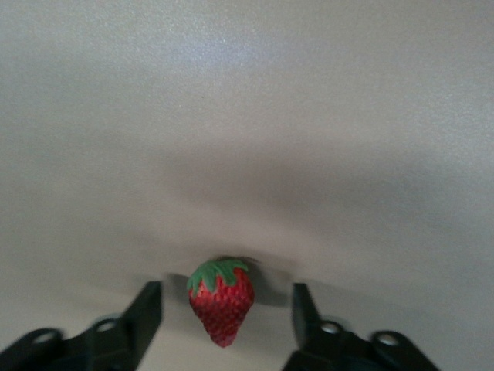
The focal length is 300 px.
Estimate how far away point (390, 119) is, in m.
0.130
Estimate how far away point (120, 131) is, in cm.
13.9
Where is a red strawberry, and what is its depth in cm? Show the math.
Pixel: (220, 289)
Endpoints: (211, 260), (233, 340)
Size in the image = sqrt((233 - 211)**2 + (340 - 260)**2) = 83 px
True size ~ 3.8 cm
Depth = focal length * true size / size in the image = 300 * 3.8 / 83 = 13.7 cm
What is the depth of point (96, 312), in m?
0.167
